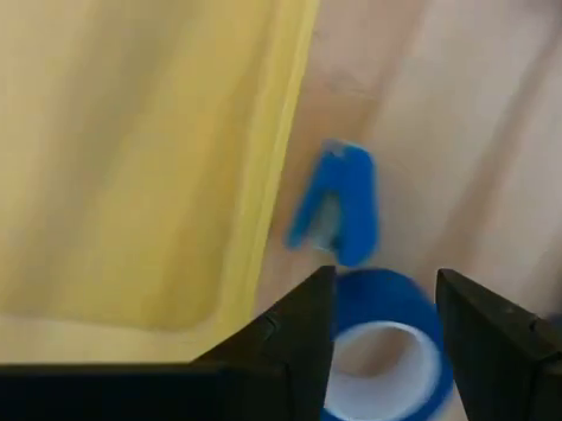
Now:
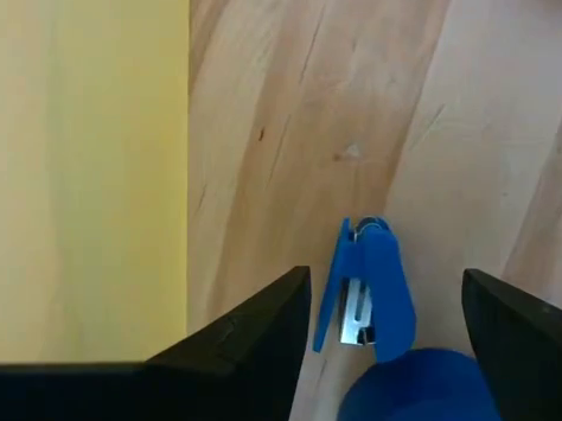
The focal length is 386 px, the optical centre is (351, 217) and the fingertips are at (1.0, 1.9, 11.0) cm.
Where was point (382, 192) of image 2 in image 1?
[363, 124]
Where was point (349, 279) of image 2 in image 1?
[328, 192]
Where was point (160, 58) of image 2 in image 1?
out of view
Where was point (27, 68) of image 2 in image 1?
out of view
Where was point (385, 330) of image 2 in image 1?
[351, 241]
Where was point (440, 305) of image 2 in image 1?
[398, 232]
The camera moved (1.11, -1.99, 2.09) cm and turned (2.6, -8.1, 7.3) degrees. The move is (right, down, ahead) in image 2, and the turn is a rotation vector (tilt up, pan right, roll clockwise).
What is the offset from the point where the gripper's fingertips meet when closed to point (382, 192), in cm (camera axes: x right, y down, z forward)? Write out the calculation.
In image 1: (363, 124)
Lens distortion: small
With the camera's turn undone = (363, 124) rotated by (-2.6, 8.1, -7.3) degrees = (407, 137)
Disparity in y = 137 - 192 = -55 px
Pixels from centre = 137 - 217 = -80 px
Depth = (focal length * move down - pixels from centre * move ahead) / disparity = (386 * (-1.99) - (-80) * 2.09) / (-55) = (-768.14 - (-167.2)) / (-55) = -600.94 / (-55) = 10.9 cm
Right of the camera = (x - centre x) * depth / focal length = (382 - 351) * 10.9 / 386 = 0.9 cm
Down from the camera = (y - centre y) * depth / focal length = (192 - 217) * 10.9 / 386 = -0.7 cm
Offset = (right, down, depth) - fingertips = (0.9, -0.7, 10.9) - (1.0, 1.9, 11.0) = (-0.1, -2.6, -0.1) cm
Between the fingers? no
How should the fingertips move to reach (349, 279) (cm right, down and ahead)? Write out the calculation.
In image 1: (328, 192)
Lens distortion: small
With the camera's turn undone = (328, 192) rotated by (-2.6, 8.1, -7.3) degrees = (381, 209)
Disparity in y = 209 - 279 = -70 px
Pixels from centre = 209 - 217 = -8 px
Depth = (focal length * move down - pixels from centre * move ahead) / disparity = (386 * (-1.99) - (-8) * 2.09) / (-70) = (-768.14 - (-16.72)) / (-70) = -751.42 / (-70) = 10.7 cm
Right of the camera = (x - centre x) * depth / focal length = (349 - 351) * 10.7 / 386 = -0.1 cm
Down from the camera = (y - centre y) * depth / focal length = (279 - 217) * 10.7 / 386 = 1.7 cm
Offset = (right, down, depth) - fingertips = (-0.1, 1.7, 10.7) - (1.0, 1.9, 11.0) = (-1.1, -0.2, -0.3) cm
Between the fingers? yes
